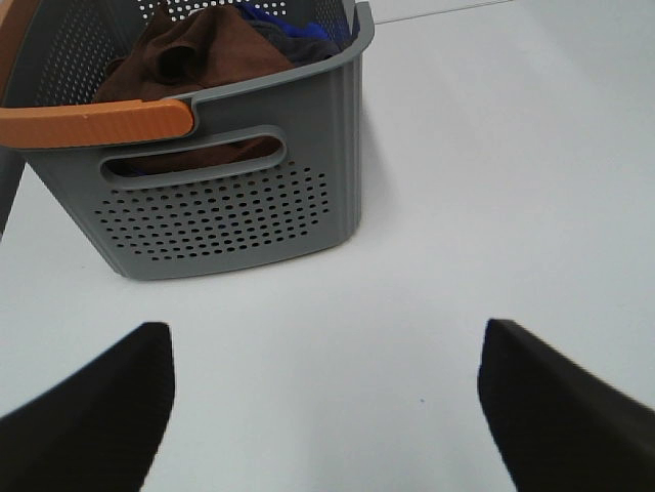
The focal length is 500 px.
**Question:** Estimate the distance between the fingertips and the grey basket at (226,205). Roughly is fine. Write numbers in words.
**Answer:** twenty-seven centimetres

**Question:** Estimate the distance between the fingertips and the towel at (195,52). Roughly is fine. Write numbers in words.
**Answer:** thirty-eight centimetres

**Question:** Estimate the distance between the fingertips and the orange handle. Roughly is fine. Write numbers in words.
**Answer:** twenty-four centimetres

